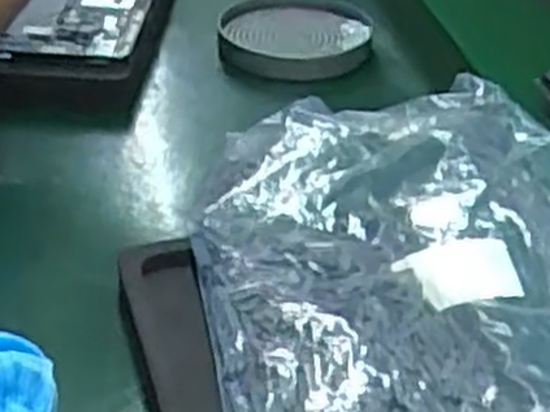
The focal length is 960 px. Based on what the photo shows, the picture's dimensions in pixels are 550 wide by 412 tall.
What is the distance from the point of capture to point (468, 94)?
1.965ft

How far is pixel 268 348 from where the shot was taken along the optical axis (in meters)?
0.41

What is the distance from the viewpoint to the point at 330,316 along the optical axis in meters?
0.41

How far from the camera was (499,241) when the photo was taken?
472 millimetres

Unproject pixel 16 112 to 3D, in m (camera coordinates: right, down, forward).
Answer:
(-0.168, -0.061, 0.619)

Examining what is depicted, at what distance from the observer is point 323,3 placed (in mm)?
752

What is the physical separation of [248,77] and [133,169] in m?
0.14

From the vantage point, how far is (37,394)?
27.8 cm

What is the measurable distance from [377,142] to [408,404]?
8.93 inches

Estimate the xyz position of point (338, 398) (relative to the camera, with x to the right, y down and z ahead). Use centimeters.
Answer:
(2.5, 7.5, 37.7)

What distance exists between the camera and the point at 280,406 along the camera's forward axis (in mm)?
382

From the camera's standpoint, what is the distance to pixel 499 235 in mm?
474

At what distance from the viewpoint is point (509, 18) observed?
1197mm

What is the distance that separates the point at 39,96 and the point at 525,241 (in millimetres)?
326

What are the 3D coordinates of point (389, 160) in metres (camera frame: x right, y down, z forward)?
(0.066, -0.027, 0.557)

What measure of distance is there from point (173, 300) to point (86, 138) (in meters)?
0.19
